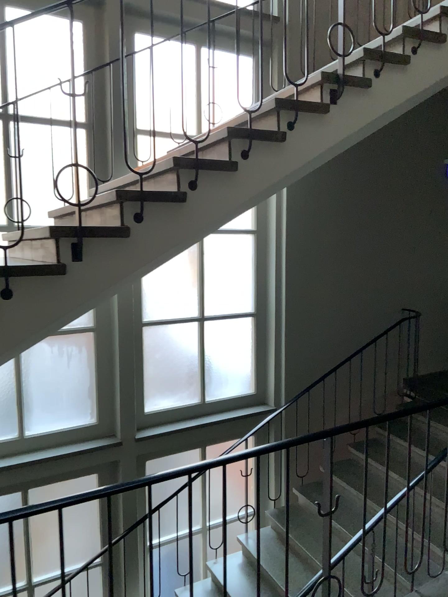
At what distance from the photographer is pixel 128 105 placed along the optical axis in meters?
4.10

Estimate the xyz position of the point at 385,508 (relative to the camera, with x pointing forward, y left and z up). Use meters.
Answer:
(2.30, -0.75, -1.00)

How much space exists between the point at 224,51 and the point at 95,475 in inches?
157

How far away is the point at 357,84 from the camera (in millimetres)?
2896

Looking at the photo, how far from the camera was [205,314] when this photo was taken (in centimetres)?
485

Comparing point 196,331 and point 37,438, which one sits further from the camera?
point 196,331

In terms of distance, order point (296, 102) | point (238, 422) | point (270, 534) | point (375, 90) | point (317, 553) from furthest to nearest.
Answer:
point (238, 422) > point (270, 534) > point (317, 553) > point (375, 90) > point (296, 102)

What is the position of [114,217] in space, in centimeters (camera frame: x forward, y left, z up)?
(229, 50, 35)

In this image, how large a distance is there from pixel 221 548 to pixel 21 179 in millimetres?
2935

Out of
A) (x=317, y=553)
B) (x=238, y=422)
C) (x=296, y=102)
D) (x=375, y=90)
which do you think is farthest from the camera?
(x=238, y=422)

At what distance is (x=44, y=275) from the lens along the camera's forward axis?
2139mm

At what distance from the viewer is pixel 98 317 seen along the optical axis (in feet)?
13.9

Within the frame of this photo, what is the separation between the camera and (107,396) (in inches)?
170

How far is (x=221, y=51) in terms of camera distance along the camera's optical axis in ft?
15.2

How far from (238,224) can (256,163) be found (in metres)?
2.33

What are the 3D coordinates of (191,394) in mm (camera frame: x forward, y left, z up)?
(4875, 311, -1003)

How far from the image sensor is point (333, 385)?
4.98m

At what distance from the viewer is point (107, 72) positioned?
402cm

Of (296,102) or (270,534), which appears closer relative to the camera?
(296,102)

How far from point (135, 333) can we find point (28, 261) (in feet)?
7.26

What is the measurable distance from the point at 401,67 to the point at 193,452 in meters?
3.64

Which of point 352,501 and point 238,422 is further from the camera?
point 238,422

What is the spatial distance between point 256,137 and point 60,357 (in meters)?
2.58
